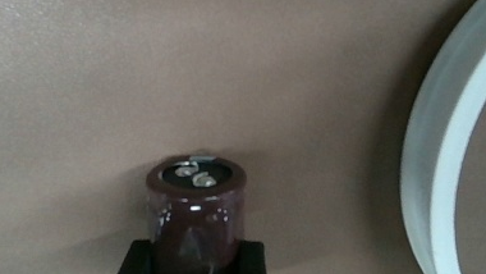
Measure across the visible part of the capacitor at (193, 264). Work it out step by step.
True span ≈ 2.3 cm
Edge pixels: (154, 264), (234, 264)
Apparent span = 234 − 154 = 80 px
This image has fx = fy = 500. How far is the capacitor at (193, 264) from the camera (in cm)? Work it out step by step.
Depth = focal length × true span ÷ apparent span = 500 × 2.3 ÷ 80 = 14.4 cm
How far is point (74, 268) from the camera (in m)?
0.17
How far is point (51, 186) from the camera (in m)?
0.16
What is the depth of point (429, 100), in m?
0.15
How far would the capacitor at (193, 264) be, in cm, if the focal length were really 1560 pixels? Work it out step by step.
Depth = focal length × true span ÷ apparent span = 1560 × 2.3 ÷ 80 = 44.8 cm
